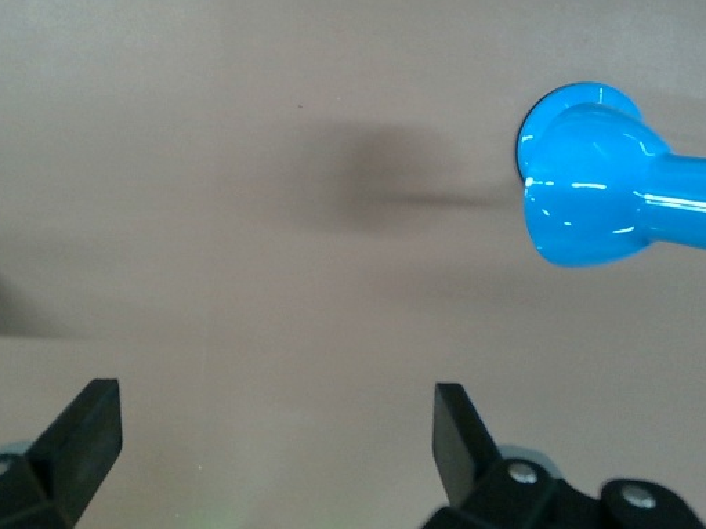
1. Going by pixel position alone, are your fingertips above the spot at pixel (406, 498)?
yes
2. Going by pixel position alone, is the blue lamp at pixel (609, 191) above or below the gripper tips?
above
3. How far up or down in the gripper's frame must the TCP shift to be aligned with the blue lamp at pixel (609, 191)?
up by 4.5 cm
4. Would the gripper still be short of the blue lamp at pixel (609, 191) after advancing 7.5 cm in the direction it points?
yes
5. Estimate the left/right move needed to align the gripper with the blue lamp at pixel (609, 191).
right by 19.8 cm
